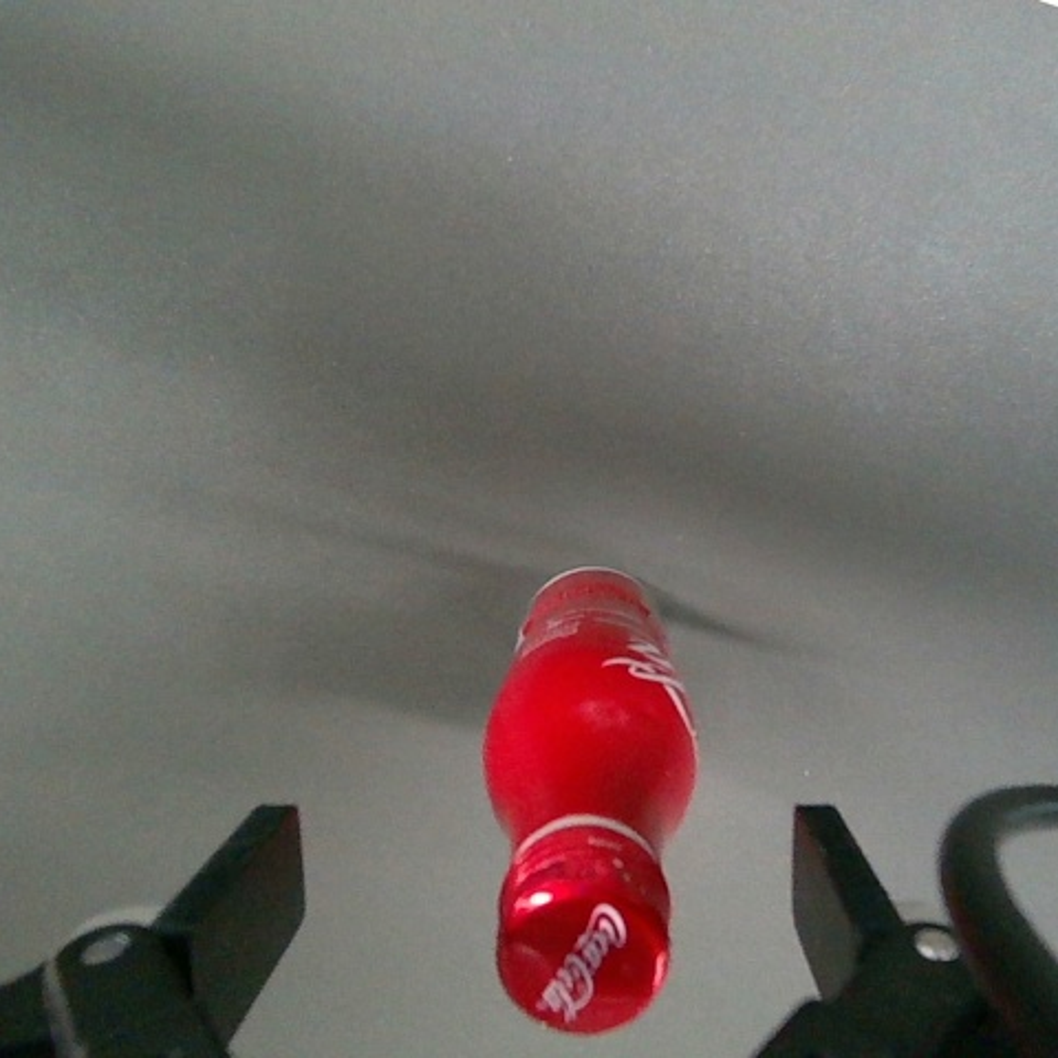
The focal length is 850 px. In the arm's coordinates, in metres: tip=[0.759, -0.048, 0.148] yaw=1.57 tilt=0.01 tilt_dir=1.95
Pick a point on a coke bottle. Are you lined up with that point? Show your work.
Coke bottle: pixel (589, 761)
Spot straight below the gripper: (536, 821)
Offset right in the image ≈ 0.010 m
Offset up in the image ≈ 0.007 m
Image right, in the arm's axes = (cos(yaw), sin(yaw)) = (cos(1.57), sin(1.57)) = (0.001, 1.000)
Image up, in the arm's axes = (-sin(yaw), cos(yaw)) = (-1.000, 0.001)
Move = offset right × image right + offset up × image up = 0.010 × (0.001, 1.000) + 0.007 × (-1.000, 0.001) = (-0.007, 0.010) m
New position = tip + move = (0.759, -0.048) + (-0.007, 0.010) = (0.752, -0.038) m
Length of the move = √((-0.007)² + 0.010²) = 0.012 m
Lined up (within 0.02 m)? 0.012 < 0.02, so yes
